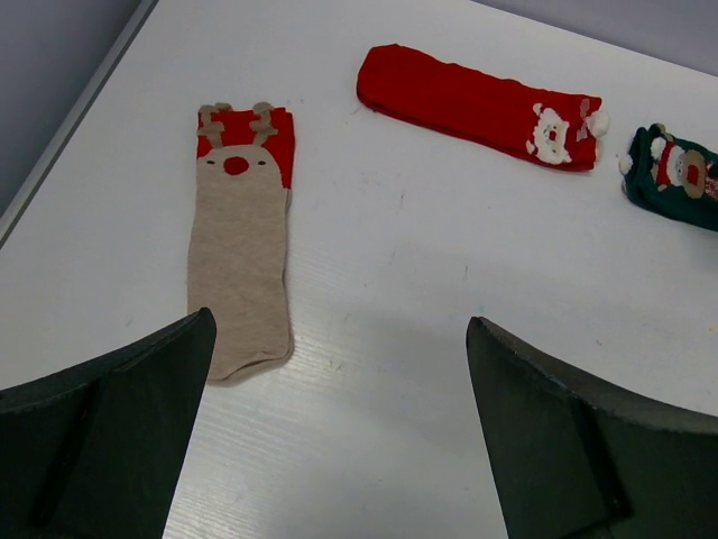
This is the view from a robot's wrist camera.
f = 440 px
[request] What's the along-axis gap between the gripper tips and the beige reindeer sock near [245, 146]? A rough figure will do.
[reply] approximately 0.25 metres
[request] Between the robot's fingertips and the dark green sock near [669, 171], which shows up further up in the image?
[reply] the dark green sock near [669, 171]
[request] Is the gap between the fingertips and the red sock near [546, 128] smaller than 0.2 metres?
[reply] no
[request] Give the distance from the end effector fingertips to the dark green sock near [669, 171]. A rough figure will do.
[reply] approximately 0.42 metres
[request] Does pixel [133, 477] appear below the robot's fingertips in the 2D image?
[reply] yes
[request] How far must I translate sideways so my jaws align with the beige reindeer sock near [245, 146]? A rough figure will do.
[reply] left by 0.10 metres
